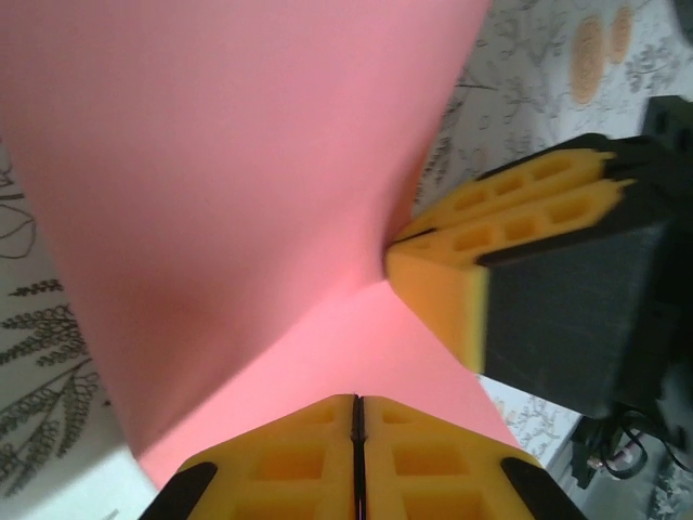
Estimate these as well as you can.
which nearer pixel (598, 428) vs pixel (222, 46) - Pixel (222, 46).
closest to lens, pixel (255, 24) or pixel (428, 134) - Pixel (255, 24).
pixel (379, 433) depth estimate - 7.2 cm.
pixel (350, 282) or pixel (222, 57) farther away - Pixel (350, 282).
